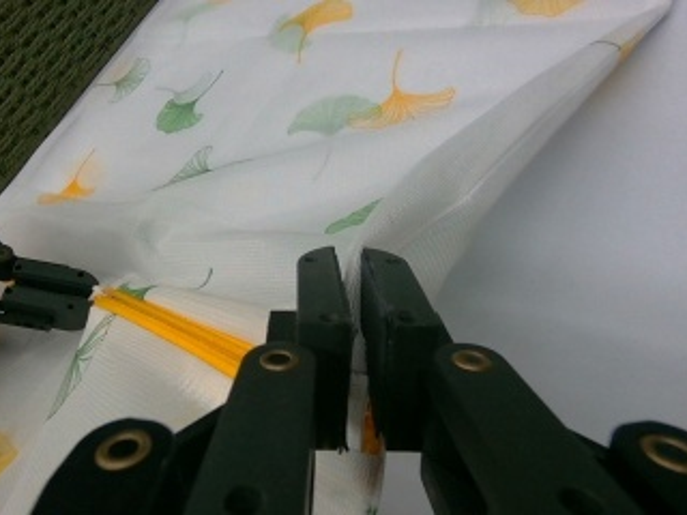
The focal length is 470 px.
true distance the spot at pixel 436,468 to the orange zipper located at 166,322: 0.153 m.
depth of the spot at pixel 436,468: 0.073 m.
measured depth of the spot at pixel 7,189: 0.364 m.
lens-to-spot at pixel 110,256 distance: 0.260 m.
dist the spot at pixel 110,256 to the spot at pixel 211,187: 0.071 m.
the spot at pixel 211,187 vs the orange zipper located at 166,322 farther: The spot at pixel 211,187.
distance camera to the spot at pixel 578,297: 0.171 m.
